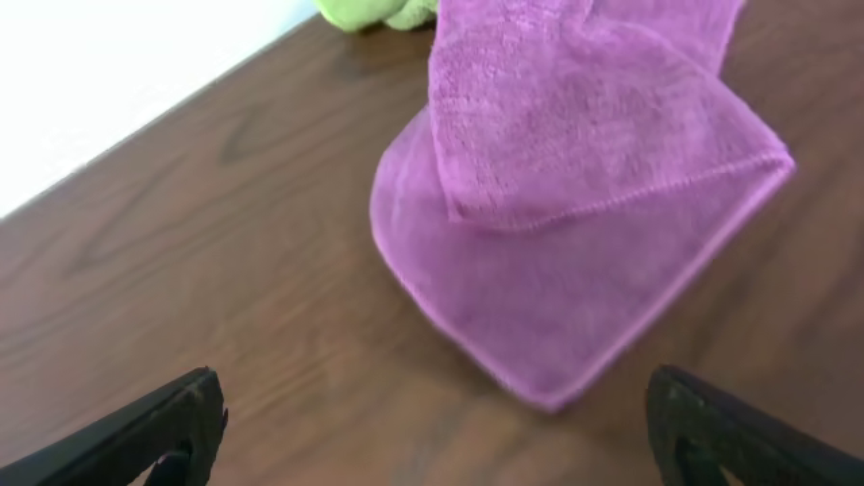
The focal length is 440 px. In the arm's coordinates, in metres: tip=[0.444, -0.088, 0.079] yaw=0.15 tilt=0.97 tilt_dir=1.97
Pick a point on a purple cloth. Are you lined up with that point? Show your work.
Purple cloth: at (581, 168)
Where the gripper would land, going straight down: (507, 435)
Offset right in the picture ≈ 0.043 m
Offset up in the picture ≈ 0.107 m
Picture right, in the arm's axes = (cos(yaw), sin(yaw)) = (cos(0.15), sin(0.15)) = (0.989, 0.149)
Picture up, in the arm's axes = (-sin(yaw), cos(yaw)) = (-0.149, 0.989)
Move = offset right × picture right + offset up × picture up = 0.043 × (0.989, 0.149) + 0.107 × (-0.149, 0.989) = (0.027, 0.112) m
Target = tip + move = (0.444, -0.088) + (0.027, 0.112) = (0.471, 0.024) m
Length of the move = √(0.027² + 0.112²) = 0.115 m
Lined up (within 0.02 m)? 0.115 ≥ 0.02, so no
